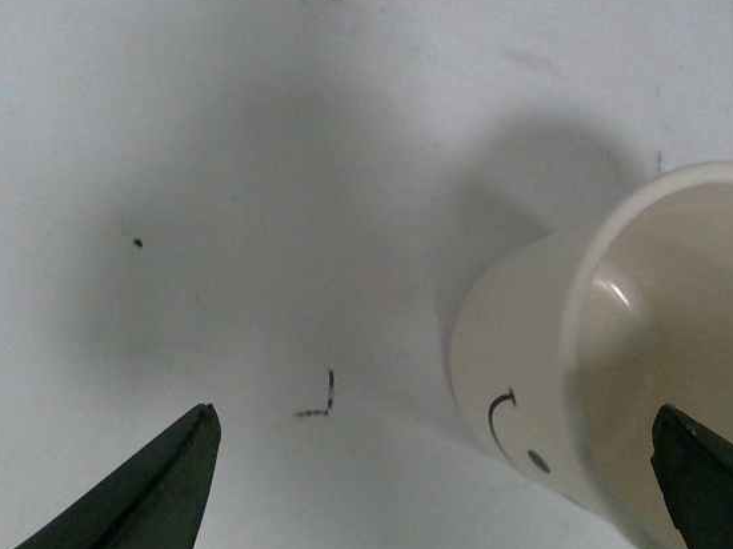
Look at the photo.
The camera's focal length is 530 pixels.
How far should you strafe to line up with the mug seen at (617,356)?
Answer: 8.5 cm to the right
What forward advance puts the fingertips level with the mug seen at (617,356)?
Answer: approx. 8.9 cm
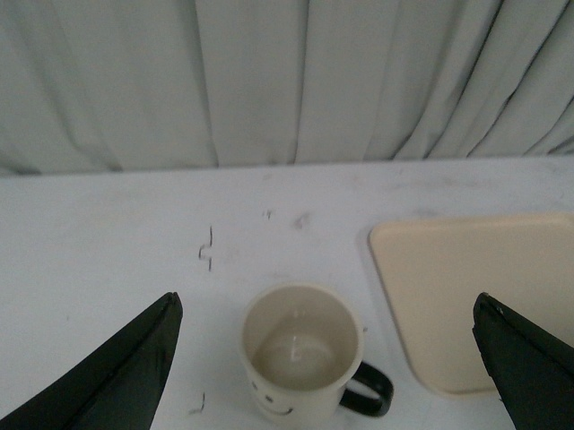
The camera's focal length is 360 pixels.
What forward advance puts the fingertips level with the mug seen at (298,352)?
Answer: approx. 15.7 cm
